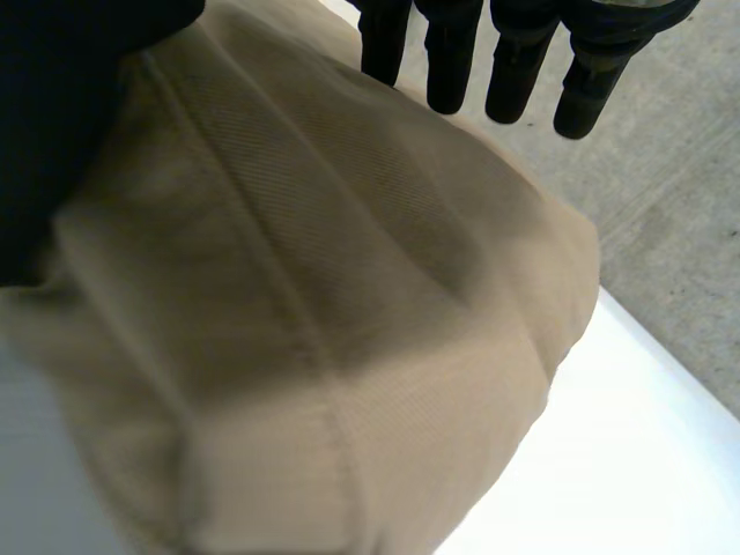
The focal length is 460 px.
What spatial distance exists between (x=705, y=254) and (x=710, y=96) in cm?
20.1

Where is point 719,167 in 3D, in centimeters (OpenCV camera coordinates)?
(44.0, -13.3, 56.1)

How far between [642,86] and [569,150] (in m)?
0.121

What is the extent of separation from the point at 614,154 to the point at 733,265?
0.675 feet

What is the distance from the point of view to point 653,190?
604 mm

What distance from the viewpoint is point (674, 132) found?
23.34 inches

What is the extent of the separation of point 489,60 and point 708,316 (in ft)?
1.662

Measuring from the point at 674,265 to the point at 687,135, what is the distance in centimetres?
16.9

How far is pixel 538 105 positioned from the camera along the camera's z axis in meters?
0.709

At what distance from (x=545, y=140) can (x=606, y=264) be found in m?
0.212

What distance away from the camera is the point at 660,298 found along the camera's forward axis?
23.27 inches

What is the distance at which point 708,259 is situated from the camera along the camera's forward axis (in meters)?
0.562

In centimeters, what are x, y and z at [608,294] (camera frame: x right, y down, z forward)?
(33.3, 2.8, 62.2)

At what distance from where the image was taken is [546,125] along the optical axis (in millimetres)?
698

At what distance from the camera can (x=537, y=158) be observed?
0.705 meters

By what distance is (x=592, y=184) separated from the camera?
2.138 ft

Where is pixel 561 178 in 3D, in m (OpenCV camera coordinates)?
(0.293, -0.143, 0.680)

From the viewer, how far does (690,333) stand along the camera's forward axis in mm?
568
